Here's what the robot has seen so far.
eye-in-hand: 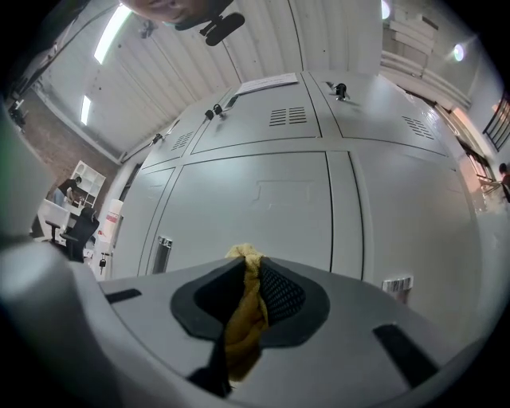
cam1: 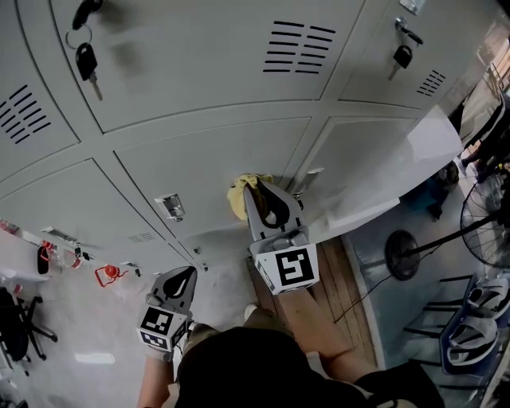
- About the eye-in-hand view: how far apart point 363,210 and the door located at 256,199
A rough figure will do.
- 0.12 m
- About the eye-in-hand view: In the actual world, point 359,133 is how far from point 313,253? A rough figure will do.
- 0.19 m
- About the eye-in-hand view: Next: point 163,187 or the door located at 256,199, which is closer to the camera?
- the door located at 256,199
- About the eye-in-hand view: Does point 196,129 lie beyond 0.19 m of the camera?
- yes
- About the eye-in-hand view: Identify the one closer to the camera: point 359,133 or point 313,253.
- point 313,253
